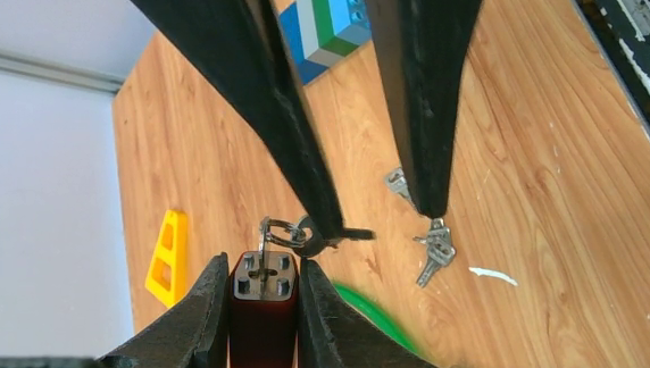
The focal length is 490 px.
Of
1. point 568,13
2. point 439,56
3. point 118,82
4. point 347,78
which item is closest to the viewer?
point 439,56

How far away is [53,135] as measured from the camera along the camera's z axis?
0.82 metres

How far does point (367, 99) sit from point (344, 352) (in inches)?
14.23

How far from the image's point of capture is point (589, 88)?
0.30 m

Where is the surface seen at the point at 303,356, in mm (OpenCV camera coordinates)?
(-5, 42, 119)

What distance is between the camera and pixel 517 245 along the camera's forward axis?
1.052 ft

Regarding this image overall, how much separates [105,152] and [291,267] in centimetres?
83.6

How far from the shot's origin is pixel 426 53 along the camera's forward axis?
8.2cm

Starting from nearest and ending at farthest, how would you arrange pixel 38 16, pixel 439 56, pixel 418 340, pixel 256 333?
pixel 439 56, pixel 256 333, pixel 418 340, pixel 38 16

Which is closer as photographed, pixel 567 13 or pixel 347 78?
pixel 567 13

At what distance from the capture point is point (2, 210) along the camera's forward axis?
27.76 inches

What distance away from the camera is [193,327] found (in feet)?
0.29

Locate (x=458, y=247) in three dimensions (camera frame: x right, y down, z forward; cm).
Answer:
(9.1, 4.4, 35.0)

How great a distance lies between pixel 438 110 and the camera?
0.09 meters

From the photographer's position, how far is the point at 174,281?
61.8cm

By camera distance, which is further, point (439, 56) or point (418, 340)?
point (418, 340)

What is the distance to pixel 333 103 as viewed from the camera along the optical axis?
458 millimetres

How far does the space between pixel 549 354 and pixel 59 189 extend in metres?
0.76

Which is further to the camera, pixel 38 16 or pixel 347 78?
pixel 38 16

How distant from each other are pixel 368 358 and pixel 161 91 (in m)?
0.73

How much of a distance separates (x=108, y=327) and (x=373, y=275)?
52.2cm

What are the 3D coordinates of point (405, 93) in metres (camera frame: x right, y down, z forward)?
(0.014, -0.016, 0.089)

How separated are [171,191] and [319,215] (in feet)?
2.02
